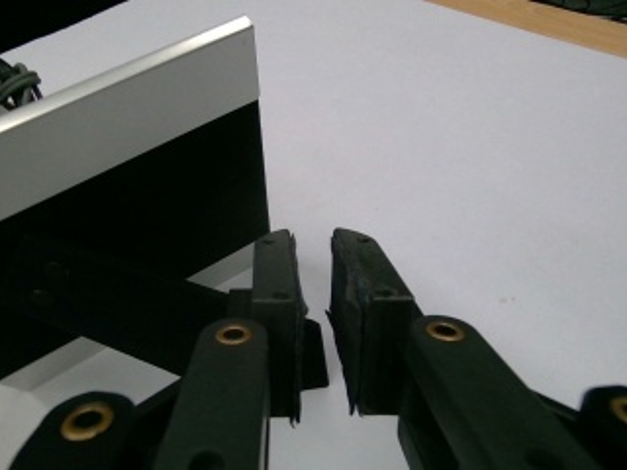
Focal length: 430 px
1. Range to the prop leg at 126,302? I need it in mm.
141 mm
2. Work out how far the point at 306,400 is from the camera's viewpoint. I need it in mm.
208 mm
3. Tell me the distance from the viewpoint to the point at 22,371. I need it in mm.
202 mm
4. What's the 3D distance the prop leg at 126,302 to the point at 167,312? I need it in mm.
18 mm
